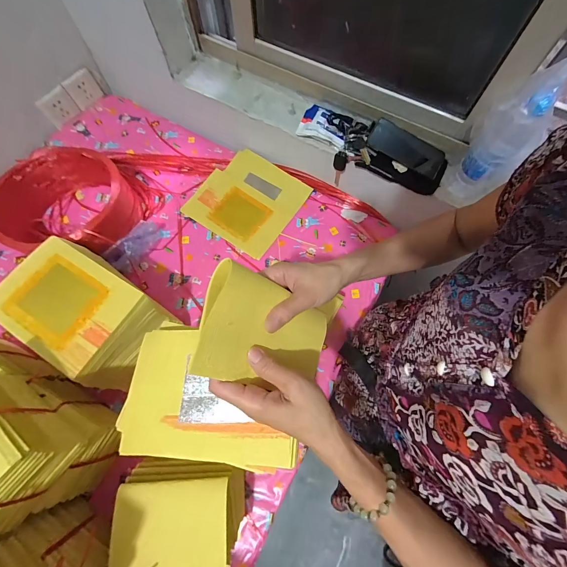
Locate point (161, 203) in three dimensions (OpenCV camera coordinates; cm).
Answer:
(-31.7, -21.4, 77.6)

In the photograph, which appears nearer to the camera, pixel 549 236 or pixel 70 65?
pixel 549 236

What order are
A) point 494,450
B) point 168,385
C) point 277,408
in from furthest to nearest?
point 168,385 > point 277,408 > point 494,450

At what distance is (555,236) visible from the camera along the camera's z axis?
189 millimetres

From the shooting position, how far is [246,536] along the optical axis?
1.753ft

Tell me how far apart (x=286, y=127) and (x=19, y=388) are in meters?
0.702

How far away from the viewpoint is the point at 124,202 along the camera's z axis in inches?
27.64

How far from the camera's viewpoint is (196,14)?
72.7 cm

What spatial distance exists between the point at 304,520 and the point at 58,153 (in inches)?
56.66

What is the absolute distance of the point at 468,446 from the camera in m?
0.203

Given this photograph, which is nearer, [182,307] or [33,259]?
[33,259]

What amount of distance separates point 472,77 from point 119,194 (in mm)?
1044

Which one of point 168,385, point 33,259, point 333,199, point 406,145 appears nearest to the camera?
point 168,385

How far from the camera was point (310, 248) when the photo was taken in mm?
714

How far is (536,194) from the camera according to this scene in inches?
7.87

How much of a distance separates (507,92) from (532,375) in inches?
20.15

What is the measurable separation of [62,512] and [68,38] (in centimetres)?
110.6

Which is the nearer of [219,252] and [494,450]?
[494,450]

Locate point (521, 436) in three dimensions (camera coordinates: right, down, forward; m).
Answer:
(0.149, 0.095, 0.177)

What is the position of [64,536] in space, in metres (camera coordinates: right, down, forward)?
(-0.315, 0.364, 0.464)

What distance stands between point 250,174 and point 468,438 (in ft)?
2.448

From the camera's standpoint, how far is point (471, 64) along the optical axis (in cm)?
78.0

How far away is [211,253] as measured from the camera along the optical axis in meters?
0.724
